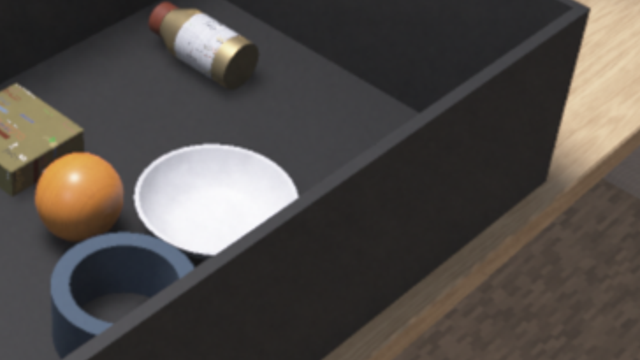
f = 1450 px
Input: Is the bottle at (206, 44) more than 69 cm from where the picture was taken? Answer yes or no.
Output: yes
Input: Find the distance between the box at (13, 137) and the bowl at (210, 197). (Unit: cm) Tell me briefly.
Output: ~16.2 cm
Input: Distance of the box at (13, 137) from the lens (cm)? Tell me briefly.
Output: 112.0 cm from the camera.
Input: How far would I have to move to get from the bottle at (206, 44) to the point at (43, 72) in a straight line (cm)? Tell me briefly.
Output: Estimated: 14.5 cm.
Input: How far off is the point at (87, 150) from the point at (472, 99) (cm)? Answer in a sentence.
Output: It comes to 33.5 cm.
